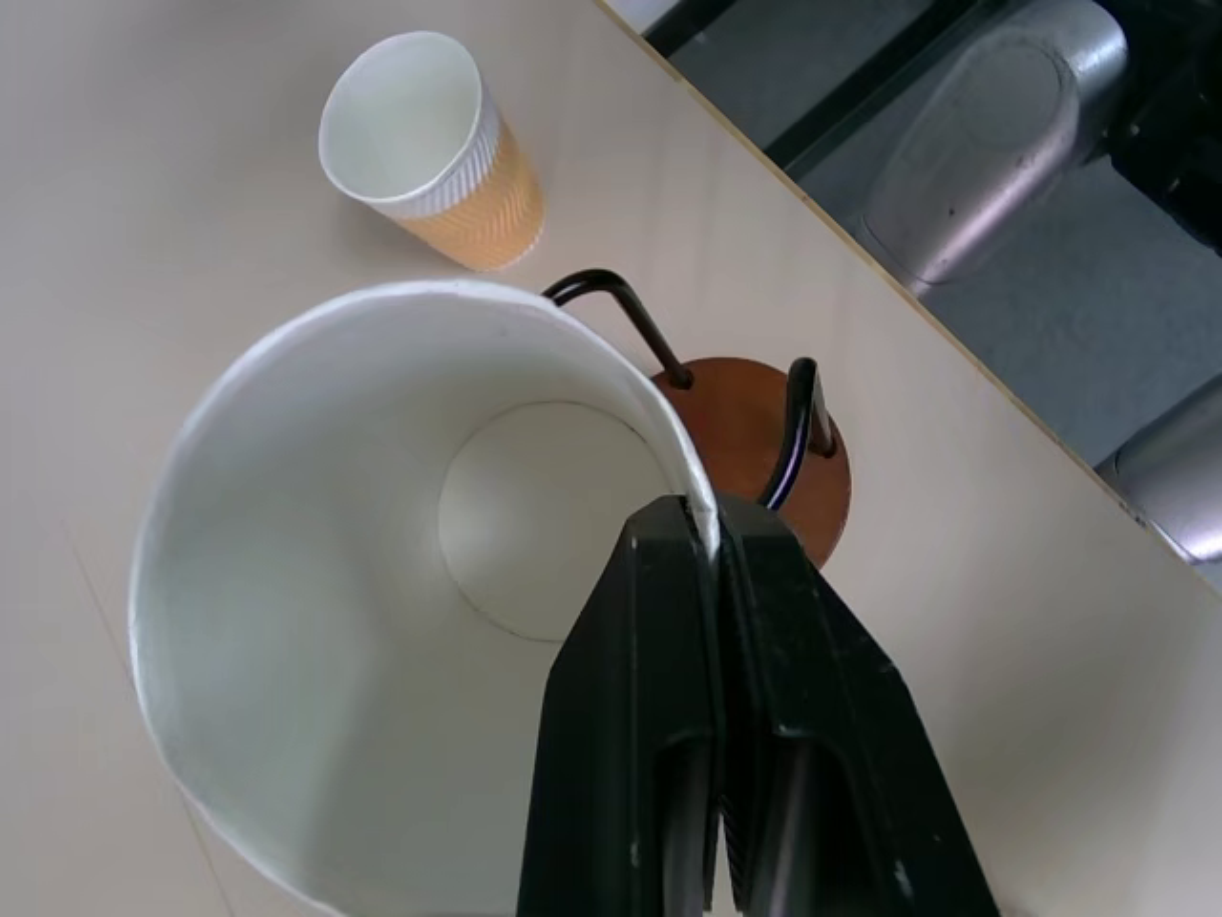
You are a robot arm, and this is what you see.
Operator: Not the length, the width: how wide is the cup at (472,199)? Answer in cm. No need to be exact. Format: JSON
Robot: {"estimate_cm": 6}
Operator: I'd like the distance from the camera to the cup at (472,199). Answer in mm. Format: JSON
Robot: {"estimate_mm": 295}
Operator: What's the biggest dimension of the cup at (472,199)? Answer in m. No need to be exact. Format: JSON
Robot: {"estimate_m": 0.10}
